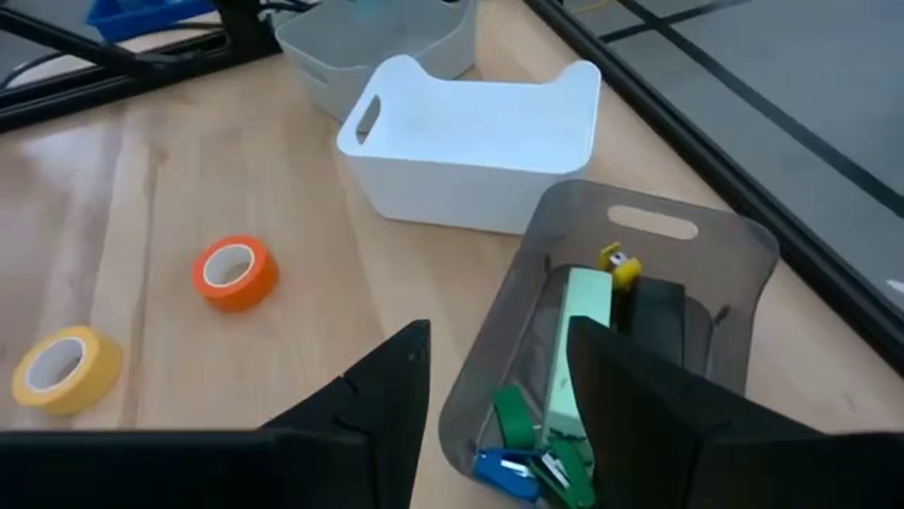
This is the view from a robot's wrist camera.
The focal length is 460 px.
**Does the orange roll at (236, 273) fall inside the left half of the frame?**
yes

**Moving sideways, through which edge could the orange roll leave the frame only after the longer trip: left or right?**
right

